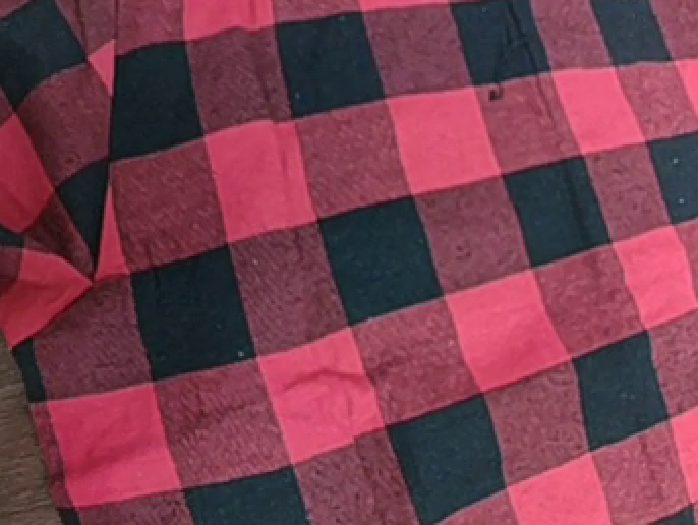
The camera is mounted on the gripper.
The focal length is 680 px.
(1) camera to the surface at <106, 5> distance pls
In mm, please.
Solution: Measured from the camera, the surface at <106, 5> is 240 millimeters away.
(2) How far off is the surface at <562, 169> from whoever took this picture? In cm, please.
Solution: Looking through the camera, the surface at <562, 169> is about 27.3 centimeters away.
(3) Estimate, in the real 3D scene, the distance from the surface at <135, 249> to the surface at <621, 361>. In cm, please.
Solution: The 3D distance between the surface at <135, 249> and the surface at <621, 361> comes to 19.3 centimeters.
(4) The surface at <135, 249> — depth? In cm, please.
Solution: The surface at <135, 249> lies at roughly 23.2 centimeters from the camera.
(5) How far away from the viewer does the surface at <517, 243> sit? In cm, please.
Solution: From where the picture was taken, the surface at <517, 243> is about 26.3 centimeters away.
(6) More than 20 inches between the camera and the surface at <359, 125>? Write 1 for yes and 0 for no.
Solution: 0
